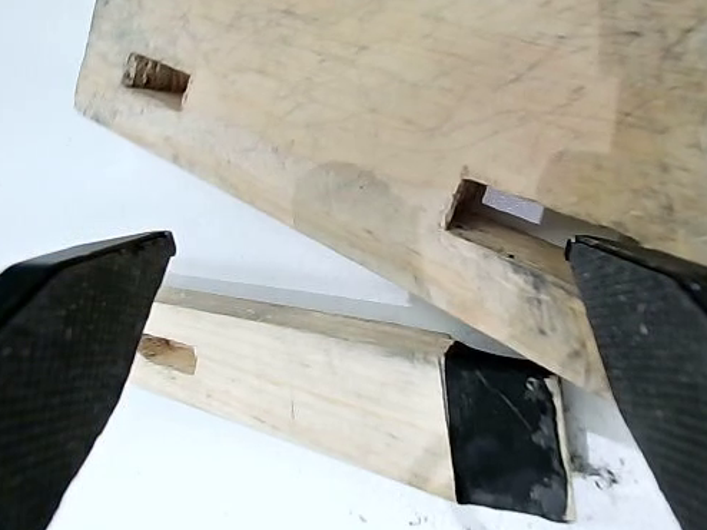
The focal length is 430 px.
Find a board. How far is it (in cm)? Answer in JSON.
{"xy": [458, 421], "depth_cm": 11.5}
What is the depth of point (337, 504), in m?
0.140
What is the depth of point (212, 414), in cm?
15.5
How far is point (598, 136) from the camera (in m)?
0.097
